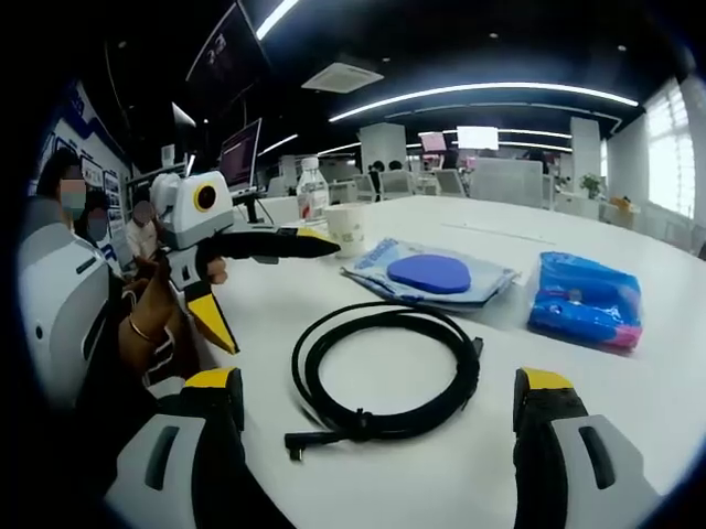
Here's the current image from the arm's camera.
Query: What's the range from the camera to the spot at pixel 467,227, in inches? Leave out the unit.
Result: 21.0
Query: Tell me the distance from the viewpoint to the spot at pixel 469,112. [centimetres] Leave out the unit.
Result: 378.1
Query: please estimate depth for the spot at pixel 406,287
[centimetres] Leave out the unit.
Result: 27.1
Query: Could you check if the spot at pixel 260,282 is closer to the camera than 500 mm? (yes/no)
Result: yes
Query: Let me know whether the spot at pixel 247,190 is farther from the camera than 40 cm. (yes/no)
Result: yes
